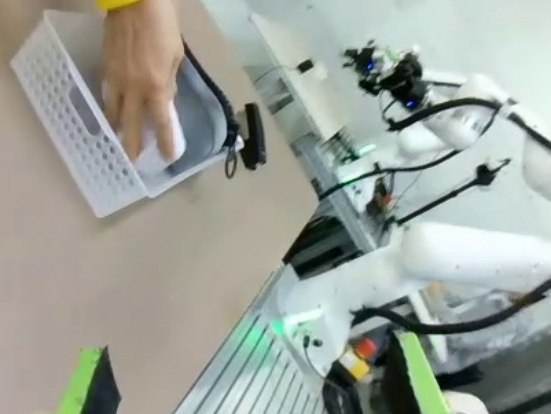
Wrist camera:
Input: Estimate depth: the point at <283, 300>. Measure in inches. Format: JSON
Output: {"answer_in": 41.6}
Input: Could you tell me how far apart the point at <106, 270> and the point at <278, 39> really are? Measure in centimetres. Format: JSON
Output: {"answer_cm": 191.4}
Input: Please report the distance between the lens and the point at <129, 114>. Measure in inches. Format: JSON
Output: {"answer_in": 17.7}
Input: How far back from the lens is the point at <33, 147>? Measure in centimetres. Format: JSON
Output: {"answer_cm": 44.2}
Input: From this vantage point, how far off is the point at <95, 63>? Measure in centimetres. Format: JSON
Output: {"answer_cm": 60.0}
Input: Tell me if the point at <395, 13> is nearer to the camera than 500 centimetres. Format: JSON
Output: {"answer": true}
